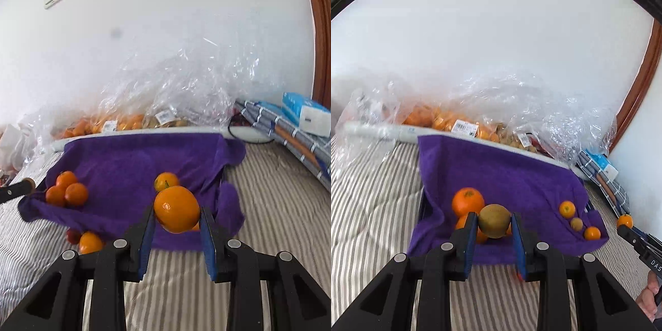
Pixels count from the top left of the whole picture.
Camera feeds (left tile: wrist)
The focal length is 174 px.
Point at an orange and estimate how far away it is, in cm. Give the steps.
Location: (176, 213)
Endpoints: (166, 188), (187, 230)
Size in the image = sqrt((187 - 166)^2 + (230 - 188)^2) = 47 px
True size: about 3.2 cm
Depth = focal length * true size / size in the image = 174 * 3.2 / 47 = 11.8 cm
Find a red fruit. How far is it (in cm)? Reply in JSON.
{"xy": [73, 236], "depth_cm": 18.9}
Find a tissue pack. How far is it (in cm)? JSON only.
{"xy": [308, 114], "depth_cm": 26.5}
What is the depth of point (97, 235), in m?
0.19
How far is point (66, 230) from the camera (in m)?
0.21
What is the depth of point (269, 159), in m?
0.29
